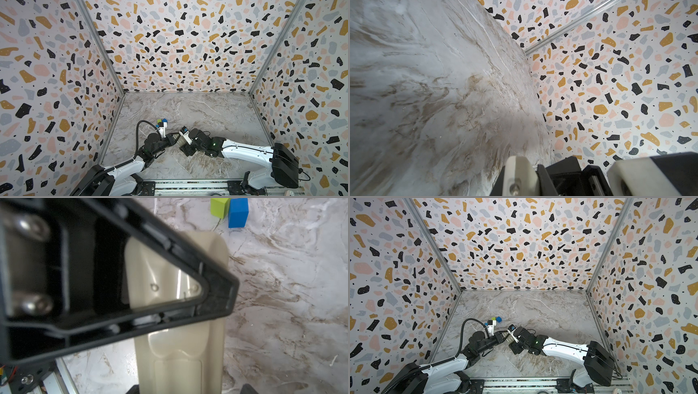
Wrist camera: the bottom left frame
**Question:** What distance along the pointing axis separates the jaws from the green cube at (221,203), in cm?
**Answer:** 23.7 cm

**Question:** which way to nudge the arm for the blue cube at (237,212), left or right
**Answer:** right

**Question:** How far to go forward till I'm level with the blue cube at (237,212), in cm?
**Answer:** 21.7 cm

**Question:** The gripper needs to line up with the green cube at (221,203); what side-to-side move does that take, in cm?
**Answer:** 5.7 cm to the right

